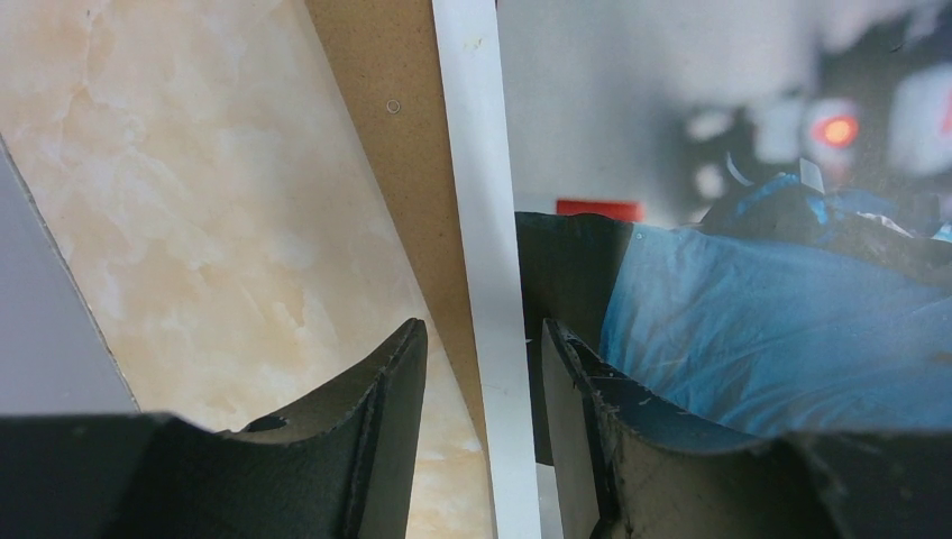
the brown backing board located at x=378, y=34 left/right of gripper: left
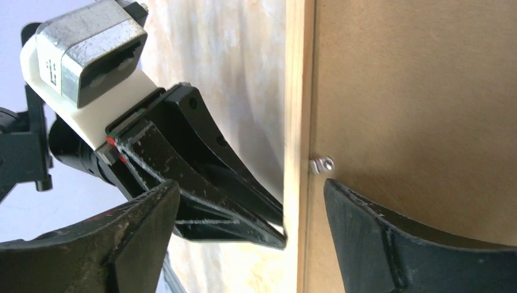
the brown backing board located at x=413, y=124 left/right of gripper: right
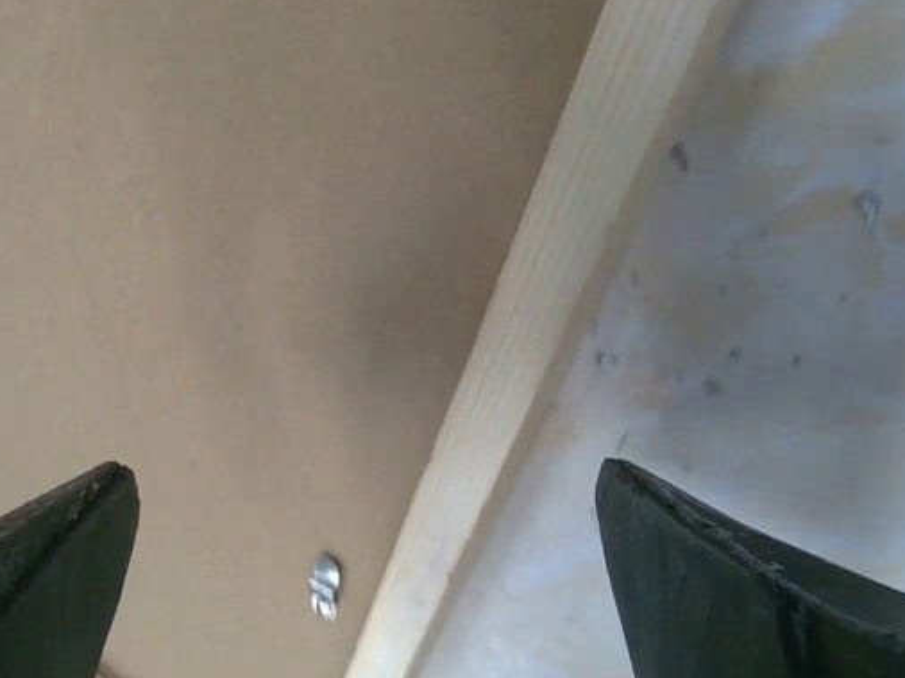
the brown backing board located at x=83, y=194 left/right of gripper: left
